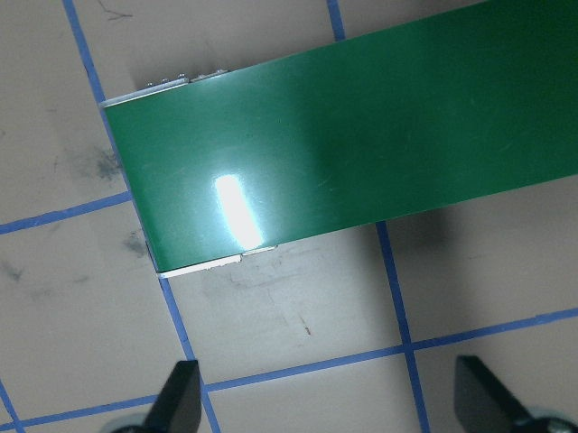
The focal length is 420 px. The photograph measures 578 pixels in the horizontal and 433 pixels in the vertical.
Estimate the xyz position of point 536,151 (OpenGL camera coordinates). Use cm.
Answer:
(20.0, 5.3, -34.3)

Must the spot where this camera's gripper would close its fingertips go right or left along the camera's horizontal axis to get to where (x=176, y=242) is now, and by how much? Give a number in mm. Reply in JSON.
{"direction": "left", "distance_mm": 116}

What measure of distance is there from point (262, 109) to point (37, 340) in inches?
15.05

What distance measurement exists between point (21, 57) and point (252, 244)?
30.0 centimetres

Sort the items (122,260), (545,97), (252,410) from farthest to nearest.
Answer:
(252,410) → (122,260) → (545,97)

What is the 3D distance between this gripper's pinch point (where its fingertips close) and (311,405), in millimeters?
360

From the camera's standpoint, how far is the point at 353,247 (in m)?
0.44

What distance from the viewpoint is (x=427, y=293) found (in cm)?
44.5

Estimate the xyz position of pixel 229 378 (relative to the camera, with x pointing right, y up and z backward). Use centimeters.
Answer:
(-7.3, -18.7, -48.0)

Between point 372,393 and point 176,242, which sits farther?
point 372,393

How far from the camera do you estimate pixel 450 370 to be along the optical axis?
464mm

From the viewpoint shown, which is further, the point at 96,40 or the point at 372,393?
the point at 372,393

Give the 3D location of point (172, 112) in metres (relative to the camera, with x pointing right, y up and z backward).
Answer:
(-0.101, 0.087, -0.349)

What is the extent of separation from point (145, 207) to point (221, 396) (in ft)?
0.83

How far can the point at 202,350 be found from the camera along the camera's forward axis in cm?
47.4

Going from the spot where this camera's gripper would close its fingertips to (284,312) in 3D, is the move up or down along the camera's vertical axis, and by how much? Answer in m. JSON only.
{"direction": "down", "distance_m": 0.048}

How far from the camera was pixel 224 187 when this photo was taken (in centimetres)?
36.1

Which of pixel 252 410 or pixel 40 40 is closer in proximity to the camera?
pixel 40 40

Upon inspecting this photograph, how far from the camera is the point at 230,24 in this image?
395mm

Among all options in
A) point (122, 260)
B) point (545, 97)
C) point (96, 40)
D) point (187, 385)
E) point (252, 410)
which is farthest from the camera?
point (252, 410)

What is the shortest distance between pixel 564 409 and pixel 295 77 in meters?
0.47

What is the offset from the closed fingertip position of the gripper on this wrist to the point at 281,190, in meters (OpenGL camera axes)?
(-0.022, 0.080, -0.199)

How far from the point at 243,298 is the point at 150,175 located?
0.17 m

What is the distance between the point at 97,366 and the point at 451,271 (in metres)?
0.41

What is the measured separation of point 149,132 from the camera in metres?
0.35

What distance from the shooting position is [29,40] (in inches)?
16.05

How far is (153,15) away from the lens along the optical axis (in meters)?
0.40
